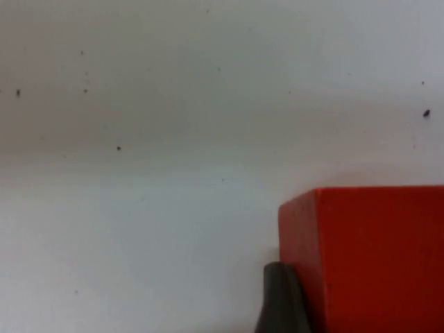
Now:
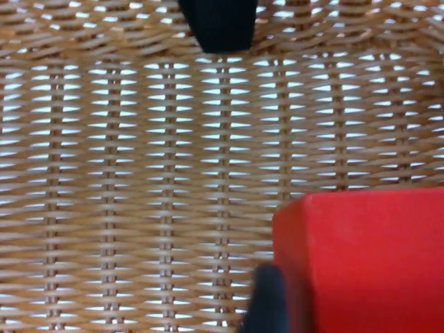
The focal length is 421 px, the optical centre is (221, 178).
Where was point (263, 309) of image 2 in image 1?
on the gripper
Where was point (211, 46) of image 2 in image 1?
moved
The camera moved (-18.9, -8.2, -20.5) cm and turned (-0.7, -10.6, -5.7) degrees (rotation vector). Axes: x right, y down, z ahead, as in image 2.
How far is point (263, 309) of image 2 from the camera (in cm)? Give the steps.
Same point in image 1: it moves with the camera, so can't triangulate
Estimated depth ≈ 8.8 cm
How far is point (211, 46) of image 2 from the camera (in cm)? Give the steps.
Same point in image 1: it moved, so can't triangulate
Estimated depth ≈ 17.7 cm
